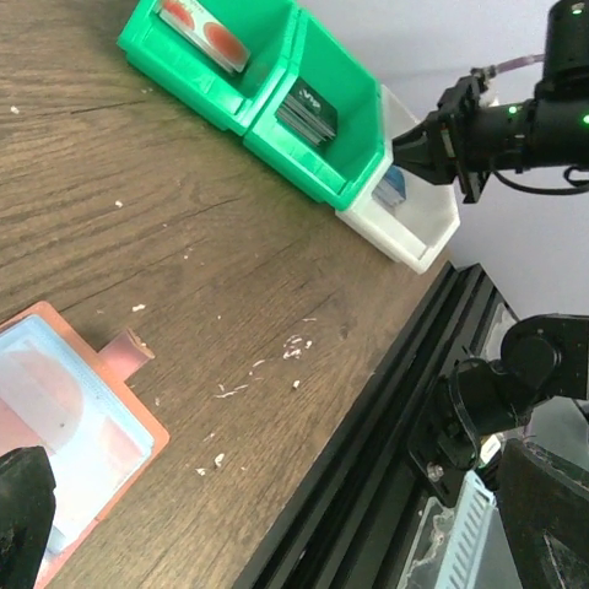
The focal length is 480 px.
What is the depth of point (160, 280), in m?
0.321
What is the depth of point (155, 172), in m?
0.364
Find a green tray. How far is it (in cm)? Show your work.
Pixel: (331, 172)
Endpoints: (281, 83), (381, 158)
Span in the image = √((381 - 281)² + (158 - 83)²) = 125 px
Real span ≈ 11.3 cm
Depth = focal length · real span / span in the image = 480 · 11.3 / 125 = 43.4 cm
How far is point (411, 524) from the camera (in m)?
0.367
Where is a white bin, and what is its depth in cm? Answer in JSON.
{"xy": [410, 236], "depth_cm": 49.4}
